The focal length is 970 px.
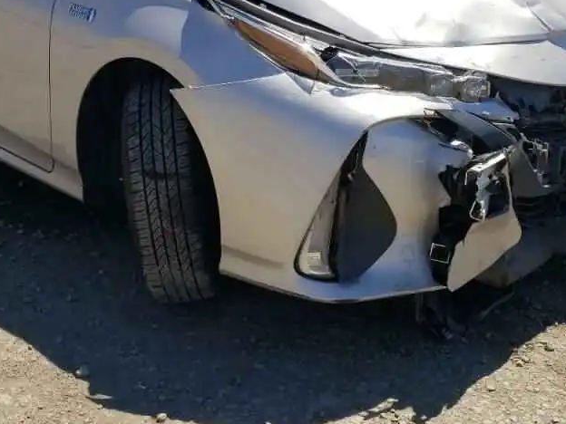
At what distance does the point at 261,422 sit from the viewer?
2.59m

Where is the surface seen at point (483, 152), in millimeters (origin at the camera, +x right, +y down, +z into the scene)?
(531, -159, 2579)

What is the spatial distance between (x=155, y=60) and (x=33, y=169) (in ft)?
3.04

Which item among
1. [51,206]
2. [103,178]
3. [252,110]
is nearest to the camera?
[252,110]

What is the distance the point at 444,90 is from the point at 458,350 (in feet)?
2.57

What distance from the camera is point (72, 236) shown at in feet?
12.2

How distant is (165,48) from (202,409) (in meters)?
1.02

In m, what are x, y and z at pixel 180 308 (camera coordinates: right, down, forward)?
(-0.33, 0.31, 3.16)

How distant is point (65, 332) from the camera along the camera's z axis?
9.96 feet

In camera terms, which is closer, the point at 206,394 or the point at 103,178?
the point at 206,394

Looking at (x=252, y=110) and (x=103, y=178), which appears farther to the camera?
(x=103, y=178)

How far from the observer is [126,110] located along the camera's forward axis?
294 cm

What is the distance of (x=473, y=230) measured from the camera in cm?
265

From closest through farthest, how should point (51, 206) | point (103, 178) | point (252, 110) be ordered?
1. point (252, 110)
2. point (103, 178)
3. point (51, 206)

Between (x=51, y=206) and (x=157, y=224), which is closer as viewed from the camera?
(x=157, y=224)

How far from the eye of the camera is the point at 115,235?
12.2 feet

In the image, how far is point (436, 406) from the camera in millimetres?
2657

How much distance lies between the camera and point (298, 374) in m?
2.80

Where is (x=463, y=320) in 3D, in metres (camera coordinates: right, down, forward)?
(0.55, 0.33, 3.00)

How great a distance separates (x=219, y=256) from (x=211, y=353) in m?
0.29

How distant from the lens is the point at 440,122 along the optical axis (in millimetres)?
2587

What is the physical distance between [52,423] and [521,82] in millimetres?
1619

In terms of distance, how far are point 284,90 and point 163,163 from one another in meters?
0.49
